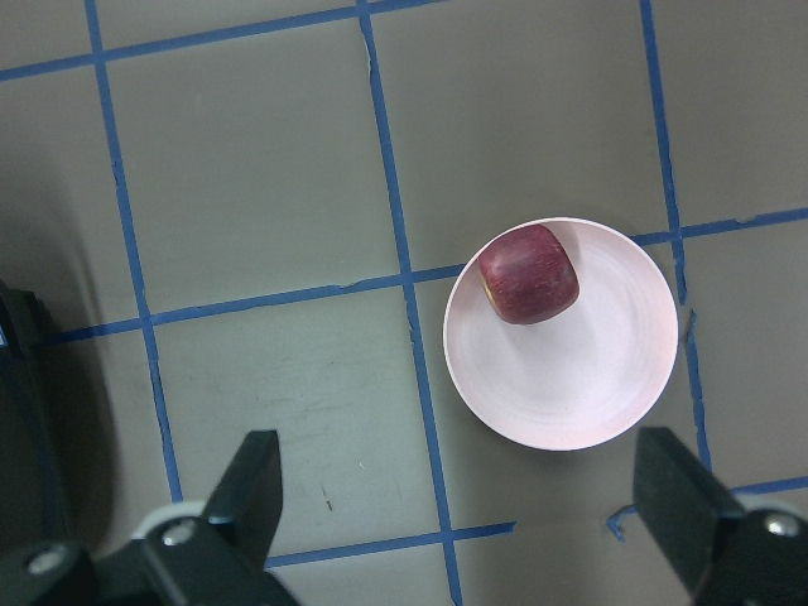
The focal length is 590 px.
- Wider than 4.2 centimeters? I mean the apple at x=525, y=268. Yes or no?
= Yes
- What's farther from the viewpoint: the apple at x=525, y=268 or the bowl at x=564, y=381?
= bowl
